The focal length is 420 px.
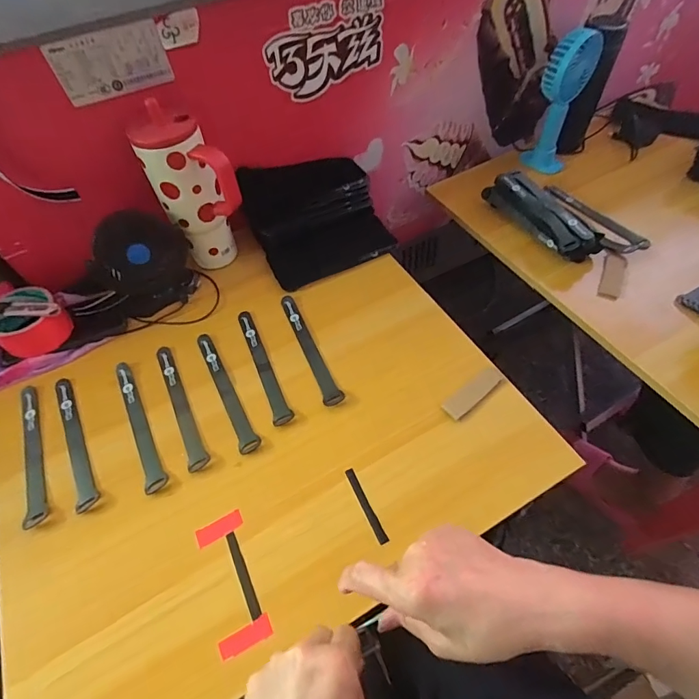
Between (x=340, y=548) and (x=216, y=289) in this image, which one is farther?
(x=216, y=289)

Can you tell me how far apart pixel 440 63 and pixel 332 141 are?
214mm

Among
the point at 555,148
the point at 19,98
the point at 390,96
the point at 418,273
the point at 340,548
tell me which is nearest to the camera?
the point at 340,548

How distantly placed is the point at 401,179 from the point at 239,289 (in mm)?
404

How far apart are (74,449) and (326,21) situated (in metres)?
0.64

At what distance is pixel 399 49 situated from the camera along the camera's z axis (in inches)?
24.46

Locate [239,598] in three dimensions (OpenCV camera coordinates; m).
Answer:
(-0.108, 0.242, 0.406)

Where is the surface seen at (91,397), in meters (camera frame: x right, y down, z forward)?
(-0.337, 0.062, 0.545)

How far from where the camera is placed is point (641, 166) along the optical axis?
820 millimetres

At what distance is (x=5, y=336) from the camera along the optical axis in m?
0.54

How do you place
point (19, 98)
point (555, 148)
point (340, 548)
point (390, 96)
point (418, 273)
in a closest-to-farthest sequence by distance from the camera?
point (340, 548), point (19, 98), point (390, 96), point (555, 148), point (418, 273)

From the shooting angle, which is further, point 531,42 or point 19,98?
point 531,42

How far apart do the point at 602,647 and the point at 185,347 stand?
0.54 metres

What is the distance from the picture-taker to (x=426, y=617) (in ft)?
0.86

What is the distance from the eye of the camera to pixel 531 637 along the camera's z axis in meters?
0.26

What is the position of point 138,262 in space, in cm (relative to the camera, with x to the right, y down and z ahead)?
(-28.5, -11.7, 56.4)

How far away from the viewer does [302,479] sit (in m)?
0.47

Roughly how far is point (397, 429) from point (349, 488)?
8.8 centimetres

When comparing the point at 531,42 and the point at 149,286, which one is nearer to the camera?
the point at 149,286

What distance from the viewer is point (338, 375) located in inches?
21.24

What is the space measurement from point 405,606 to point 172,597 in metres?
0.27

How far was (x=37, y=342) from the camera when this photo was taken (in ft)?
1.84

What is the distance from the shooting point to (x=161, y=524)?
1.469 feet
